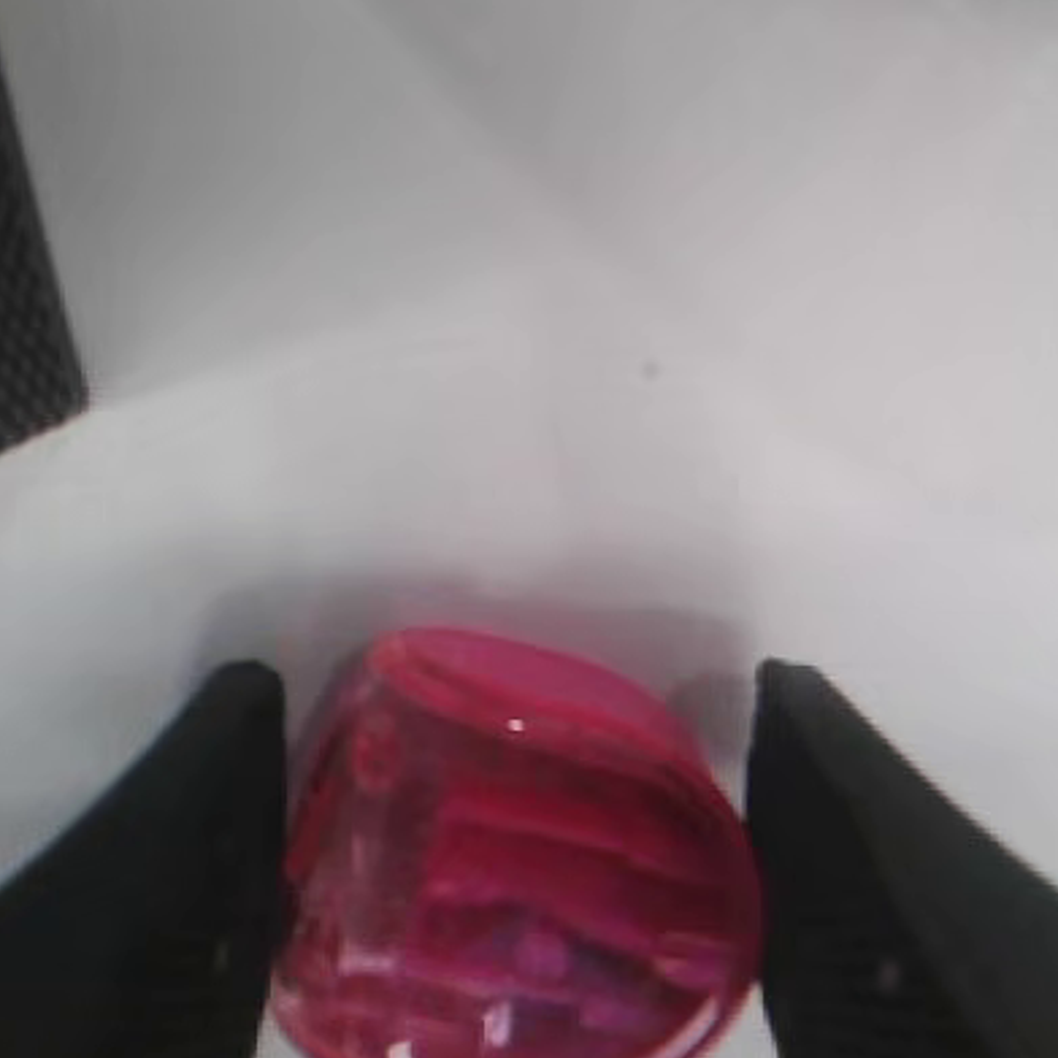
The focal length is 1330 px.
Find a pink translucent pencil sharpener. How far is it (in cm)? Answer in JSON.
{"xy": [526, 878], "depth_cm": 10.5}
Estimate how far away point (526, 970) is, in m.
0.105
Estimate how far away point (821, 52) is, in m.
0.120
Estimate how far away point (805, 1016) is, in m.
0.099
